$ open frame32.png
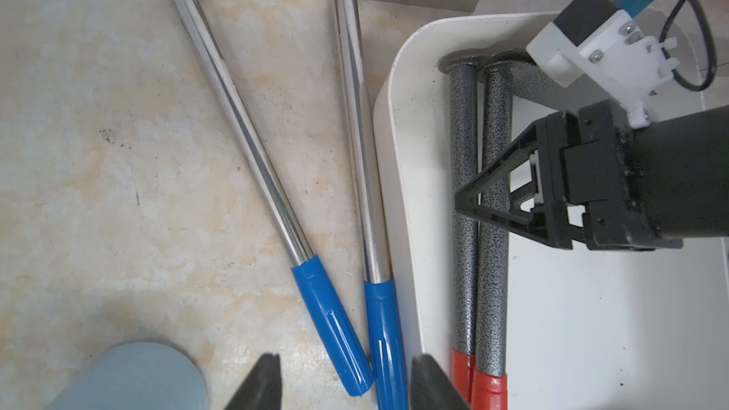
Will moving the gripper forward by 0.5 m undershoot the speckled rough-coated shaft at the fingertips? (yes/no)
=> No
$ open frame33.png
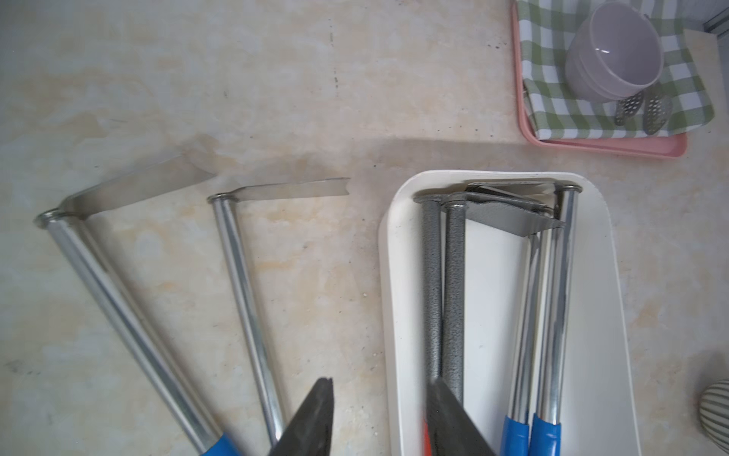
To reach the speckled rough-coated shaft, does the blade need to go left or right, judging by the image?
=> Right
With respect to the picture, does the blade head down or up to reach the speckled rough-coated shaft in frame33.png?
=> Down
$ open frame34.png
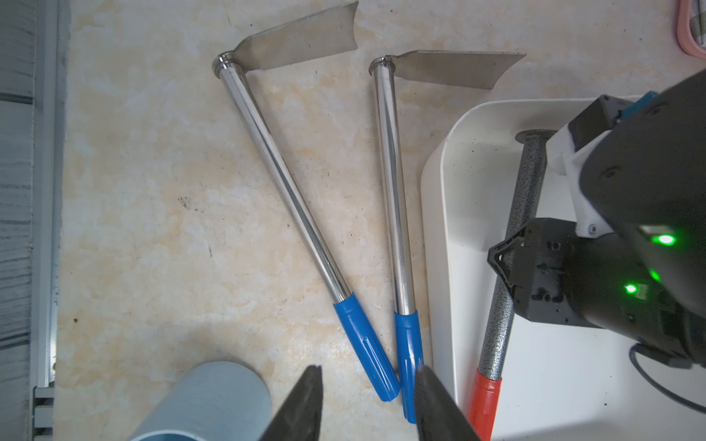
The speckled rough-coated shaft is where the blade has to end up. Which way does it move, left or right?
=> Right
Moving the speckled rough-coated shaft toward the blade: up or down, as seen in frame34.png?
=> Up
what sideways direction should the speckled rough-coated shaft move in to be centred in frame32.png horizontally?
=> Left
